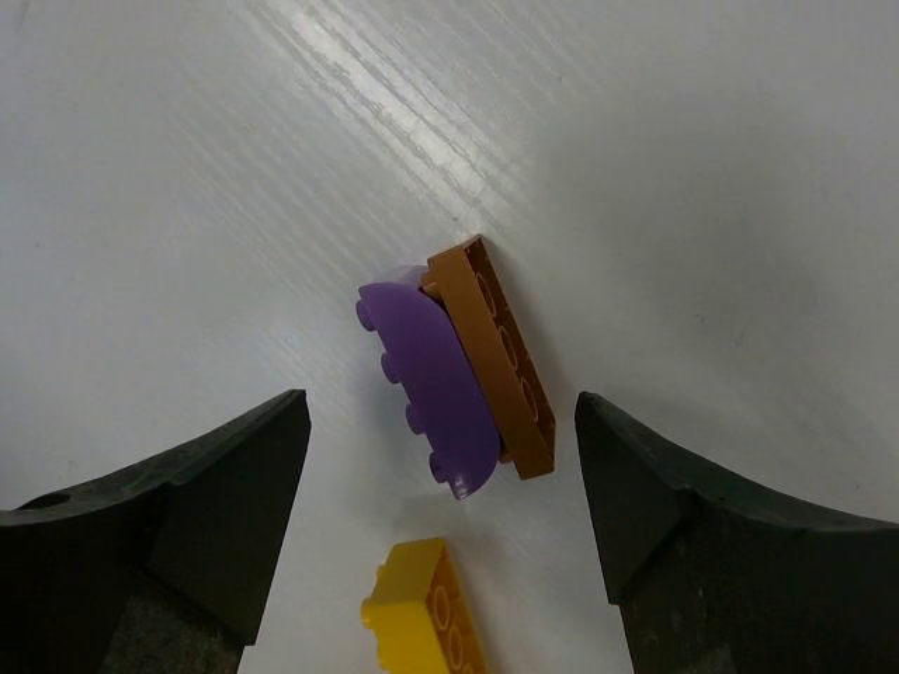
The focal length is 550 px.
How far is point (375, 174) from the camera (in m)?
0.16
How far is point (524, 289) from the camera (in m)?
0.16
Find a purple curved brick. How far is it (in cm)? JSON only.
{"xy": [447, 407], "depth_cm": 14.1}
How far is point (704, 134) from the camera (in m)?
0.15
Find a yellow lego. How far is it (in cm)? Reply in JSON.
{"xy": [416, 614], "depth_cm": 16.2}
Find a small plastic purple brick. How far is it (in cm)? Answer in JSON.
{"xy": [388, 365], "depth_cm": 14.4}
